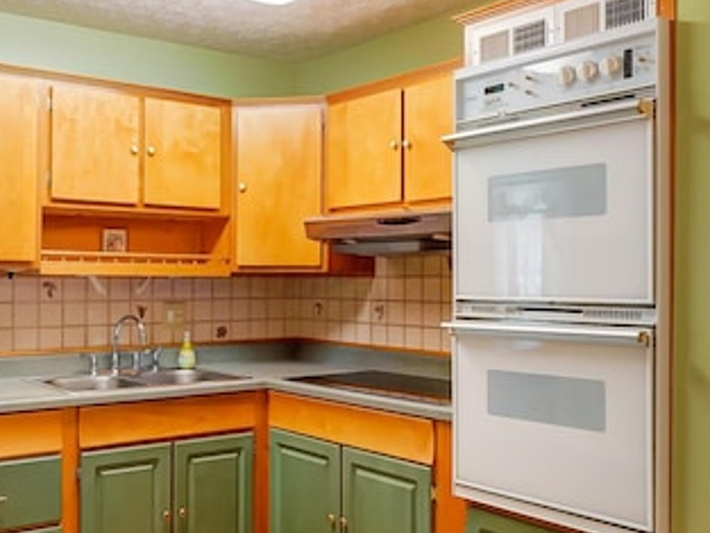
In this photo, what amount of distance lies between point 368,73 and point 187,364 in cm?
169

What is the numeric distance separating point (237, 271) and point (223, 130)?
0.67 meters

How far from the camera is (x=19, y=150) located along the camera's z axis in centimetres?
318

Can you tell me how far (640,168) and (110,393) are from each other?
203 centimetres

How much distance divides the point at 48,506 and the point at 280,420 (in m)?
1.02

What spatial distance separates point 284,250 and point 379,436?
1150 millimetres

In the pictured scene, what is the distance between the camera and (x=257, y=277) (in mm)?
4425

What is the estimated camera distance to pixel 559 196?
240cm

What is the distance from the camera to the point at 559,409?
240cm

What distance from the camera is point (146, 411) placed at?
3203 mm

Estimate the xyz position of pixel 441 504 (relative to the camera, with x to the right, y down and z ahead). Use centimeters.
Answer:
(29, 83, 287)

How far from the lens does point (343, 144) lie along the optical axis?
375 centimetres

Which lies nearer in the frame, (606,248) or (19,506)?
(606,248)

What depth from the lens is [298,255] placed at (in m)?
3.87

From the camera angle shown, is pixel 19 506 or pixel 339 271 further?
pixel 339 271

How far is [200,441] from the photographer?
336cm

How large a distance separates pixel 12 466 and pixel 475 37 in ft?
7.19

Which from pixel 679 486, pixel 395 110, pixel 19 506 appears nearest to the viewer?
pixel 679 486

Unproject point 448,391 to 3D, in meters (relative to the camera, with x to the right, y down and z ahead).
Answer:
(0.37, 0.50, 3.35)

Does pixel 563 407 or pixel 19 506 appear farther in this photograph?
pixel 19 506

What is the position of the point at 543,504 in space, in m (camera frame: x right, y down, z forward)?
(0.54, 0.69, 2.44)

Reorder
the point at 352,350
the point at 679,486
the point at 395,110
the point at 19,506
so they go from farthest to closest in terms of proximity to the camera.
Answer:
the point at 352,350
the point at 395,110
the point at 19,506
the point at 679,486

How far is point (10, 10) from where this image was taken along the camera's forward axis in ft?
11.3
